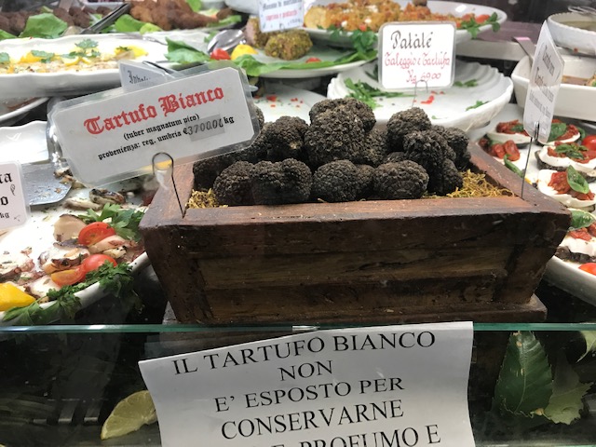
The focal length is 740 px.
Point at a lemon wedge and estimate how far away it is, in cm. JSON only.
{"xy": [129, 415], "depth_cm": 57.7}
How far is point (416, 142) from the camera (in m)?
0.54
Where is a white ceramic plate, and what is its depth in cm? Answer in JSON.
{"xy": [440, 100], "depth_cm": 89.2}
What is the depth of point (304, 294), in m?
0.52
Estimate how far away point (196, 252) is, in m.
0.50
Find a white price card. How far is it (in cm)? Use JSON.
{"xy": [155, 125], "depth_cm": 48.1}
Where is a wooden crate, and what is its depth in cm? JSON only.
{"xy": [357, 255], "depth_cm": 50.8}
